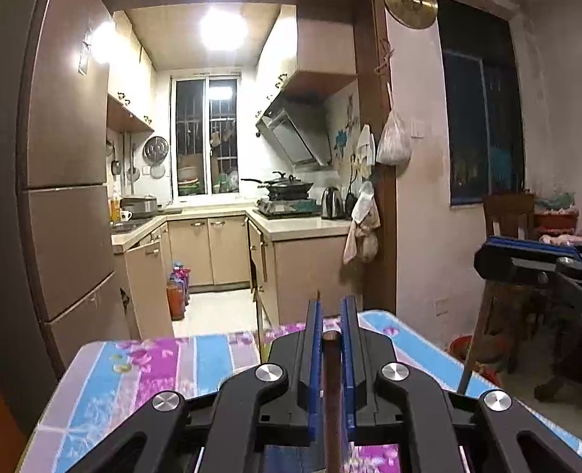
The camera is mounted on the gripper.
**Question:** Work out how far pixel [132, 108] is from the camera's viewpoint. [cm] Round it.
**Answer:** 227 centimeters

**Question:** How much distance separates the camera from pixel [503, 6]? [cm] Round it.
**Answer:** 158 centimeters

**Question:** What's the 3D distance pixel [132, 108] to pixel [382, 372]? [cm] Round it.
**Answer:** 273 centimeters

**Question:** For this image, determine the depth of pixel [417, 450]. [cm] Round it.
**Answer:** 5 centimeters

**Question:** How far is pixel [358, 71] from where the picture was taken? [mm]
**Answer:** 1691 millimeters

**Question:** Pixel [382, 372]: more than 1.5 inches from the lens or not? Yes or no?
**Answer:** yes

